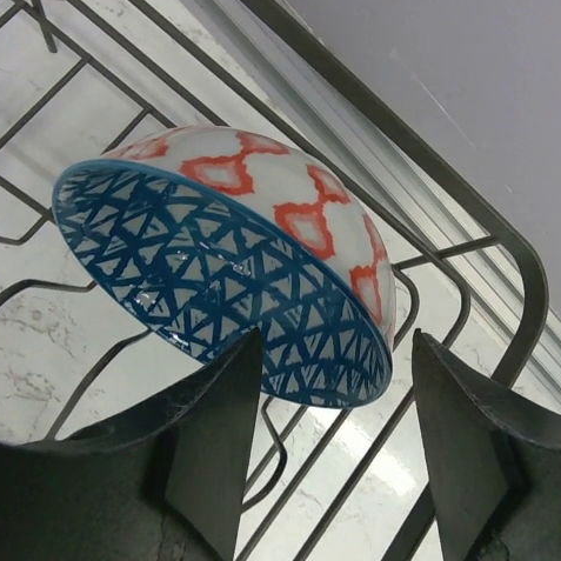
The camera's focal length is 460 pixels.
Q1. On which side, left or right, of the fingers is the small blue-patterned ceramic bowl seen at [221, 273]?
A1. left

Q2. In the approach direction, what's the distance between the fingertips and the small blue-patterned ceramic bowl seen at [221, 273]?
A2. 4.4 cm

